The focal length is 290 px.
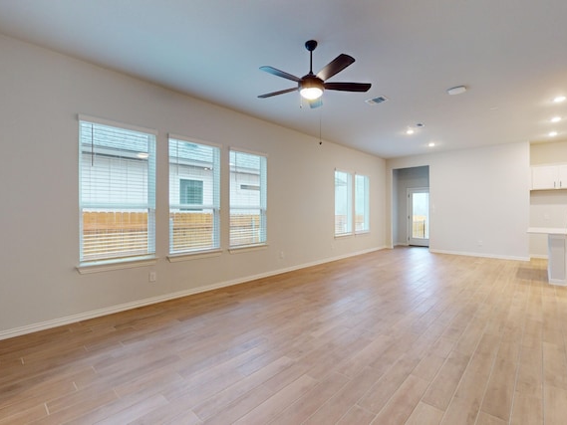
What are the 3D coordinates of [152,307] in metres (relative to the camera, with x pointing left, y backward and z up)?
(1.74, -3.80, -1.26)

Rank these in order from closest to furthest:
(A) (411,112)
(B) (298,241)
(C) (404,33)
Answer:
1. (C) (404,33)
2. (A) (411,112)
3. (B) (298,241)

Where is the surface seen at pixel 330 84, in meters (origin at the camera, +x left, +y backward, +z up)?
(-0.47, -2.85, 1.28)

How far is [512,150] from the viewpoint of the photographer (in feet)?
23.8

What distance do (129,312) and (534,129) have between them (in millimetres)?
8315

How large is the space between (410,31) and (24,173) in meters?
4.17

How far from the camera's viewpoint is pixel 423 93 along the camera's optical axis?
419 cm

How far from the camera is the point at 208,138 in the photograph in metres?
4.62

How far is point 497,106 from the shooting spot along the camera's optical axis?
476 cm

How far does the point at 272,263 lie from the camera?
5667mm

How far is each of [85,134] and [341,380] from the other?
3.80 meters

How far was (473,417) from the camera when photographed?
176cm

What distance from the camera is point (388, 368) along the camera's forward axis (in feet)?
7.58

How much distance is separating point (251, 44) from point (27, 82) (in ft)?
7.87

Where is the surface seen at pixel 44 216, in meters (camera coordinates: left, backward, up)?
(2.61, -3.11, -0.04)

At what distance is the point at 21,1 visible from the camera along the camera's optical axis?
2.39m

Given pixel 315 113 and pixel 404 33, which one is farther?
pixel 315 113

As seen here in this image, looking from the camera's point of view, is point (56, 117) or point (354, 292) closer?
point (56, 117)

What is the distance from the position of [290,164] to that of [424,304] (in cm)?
361

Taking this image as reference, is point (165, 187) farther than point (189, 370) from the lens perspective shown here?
Yes

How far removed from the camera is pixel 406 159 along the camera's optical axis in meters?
9.13

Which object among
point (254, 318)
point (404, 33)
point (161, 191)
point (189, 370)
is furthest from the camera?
point (161, 191)

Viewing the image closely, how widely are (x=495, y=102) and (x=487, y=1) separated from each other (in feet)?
9.01
